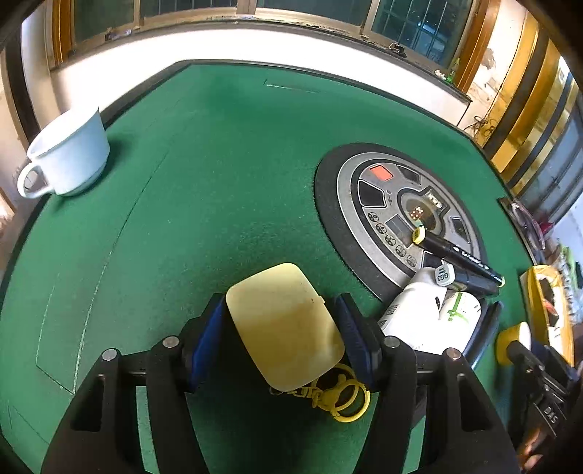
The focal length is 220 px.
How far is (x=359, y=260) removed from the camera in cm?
15.1

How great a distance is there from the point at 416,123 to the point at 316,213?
0.38 m

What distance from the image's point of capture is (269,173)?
0.19 metres

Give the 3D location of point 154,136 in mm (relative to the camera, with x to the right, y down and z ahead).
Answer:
(-136, -112, 197)

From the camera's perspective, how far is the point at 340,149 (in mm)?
225

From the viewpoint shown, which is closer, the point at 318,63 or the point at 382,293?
the point at 382,293

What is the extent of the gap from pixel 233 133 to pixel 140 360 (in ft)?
0.71

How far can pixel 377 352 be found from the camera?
0.07 m

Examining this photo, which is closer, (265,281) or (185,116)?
(265,281)

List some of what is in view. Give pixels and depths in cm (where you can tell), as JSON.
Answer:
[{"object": "flat yellow case", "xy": [284, 324], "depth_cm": 10.1}, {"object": "white cup", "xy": [69, 156]}]

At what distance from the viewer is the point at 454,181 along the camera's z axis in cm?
25.6

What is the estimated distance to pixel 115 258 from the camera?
12.2 cm

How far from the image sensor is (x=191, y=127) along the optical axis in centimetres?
21.3

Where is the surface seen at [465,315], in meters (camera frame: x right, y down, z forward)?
(0.118, 0.048, 0.102)

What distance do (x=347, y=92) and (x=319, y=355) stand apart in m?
0.46

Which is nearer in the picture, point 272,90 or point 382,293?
point 382,293

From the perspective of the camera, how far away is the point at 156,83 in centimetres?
28.6

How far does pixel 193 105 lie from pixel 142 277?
0.784ft
